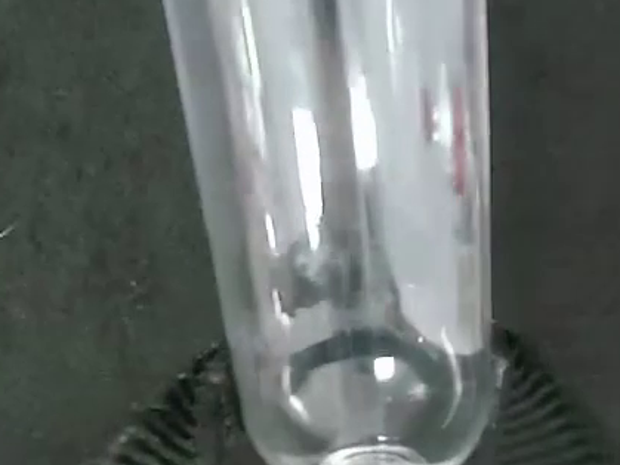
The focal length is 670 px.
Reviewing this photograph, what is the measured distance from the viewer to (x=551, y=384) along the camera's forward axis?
0.107 metres

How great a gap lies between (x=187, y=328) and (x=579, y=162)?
90 mm

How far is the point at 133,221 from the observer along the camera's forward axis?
134 millimetres

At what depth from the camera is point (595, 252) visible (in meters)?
0.146

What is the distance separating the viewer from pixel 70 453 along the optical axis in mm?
143

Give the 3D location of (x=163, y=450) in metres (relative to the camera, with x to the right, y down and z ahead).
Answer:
(-0.021, 0.032, 0.098)

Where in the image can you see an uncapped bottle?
(327,188)

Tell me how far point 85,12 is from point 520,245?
0.097 meters

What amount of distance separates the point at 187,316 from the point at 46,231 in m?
0.031

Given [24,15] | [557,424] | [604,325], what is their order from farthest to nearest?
[604,325] > [24,15] > [557,424]

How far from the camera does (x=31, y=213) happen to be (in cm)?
13.2

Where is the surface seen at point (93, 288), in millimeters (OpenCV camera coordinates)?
(-43, 11, 136)

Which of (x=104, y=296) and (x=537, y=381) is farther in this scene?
(x=104, y=296)

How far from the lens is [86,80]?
0.127 m

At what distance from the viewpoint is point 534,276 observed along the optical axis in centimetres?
14.6

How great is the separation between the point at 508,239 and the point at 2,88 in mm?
103

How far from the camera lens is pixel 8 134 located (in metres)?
0.128

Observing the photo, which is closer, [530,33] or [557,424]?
[557,424]
